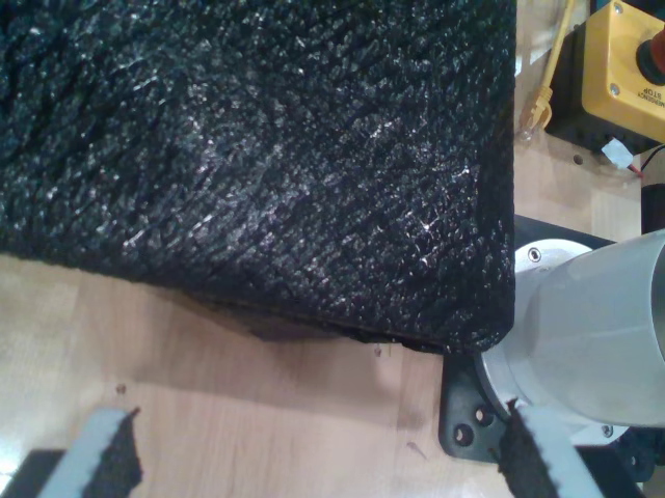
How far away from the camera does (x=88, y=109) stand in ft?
0.724

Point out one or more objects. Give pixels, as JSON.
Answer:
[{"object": "red button", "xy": [657, 54]}]

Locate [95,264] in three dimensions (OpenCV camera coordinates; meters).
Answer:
(-0.081, 0.003, 0.217)

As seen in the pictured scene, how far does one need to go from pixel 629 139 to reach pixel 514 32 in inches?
5.34

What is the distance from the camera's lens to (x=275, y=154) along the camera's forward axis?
24.1cm

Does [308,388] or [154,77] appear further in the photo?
[308,388]

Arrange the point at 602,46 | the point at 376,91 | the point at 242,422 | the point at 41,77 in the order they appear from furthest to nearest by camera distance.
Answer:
the point at 602,46 → the point at 242,422 → the point at 376,91 → the point at 41,77

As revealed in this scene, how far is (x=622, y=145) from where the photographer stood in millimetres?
414

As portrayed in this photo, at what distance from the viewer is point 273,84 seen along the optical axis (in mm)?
249

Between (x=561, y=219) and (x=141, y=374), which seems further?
(x=561, y=219)

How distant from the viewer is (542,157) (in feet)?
1.362

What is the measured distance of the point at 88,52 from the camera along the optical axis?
225 millimetres

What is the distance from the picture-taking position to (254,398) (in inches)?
12.40

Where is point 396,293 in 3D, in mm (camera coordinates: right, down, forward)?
(24, 15, 247)

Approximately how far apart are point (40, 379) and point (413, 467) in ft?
0.620

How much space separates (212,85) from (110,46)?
0.037 meters

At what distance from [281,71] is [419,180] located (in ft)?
0.233

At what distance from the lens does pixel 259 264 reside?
0.753 ft
